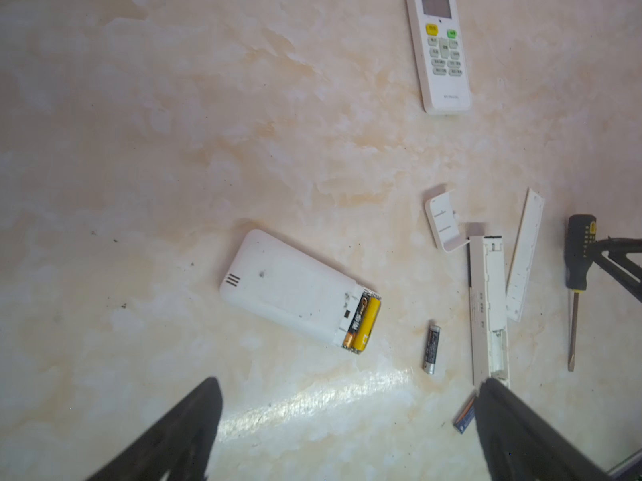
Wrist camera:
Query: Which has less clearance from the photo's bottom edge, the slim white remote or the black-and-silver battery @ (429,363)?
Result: the black-and-silver battery
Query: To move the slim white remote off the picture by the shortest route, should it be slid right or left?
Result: right
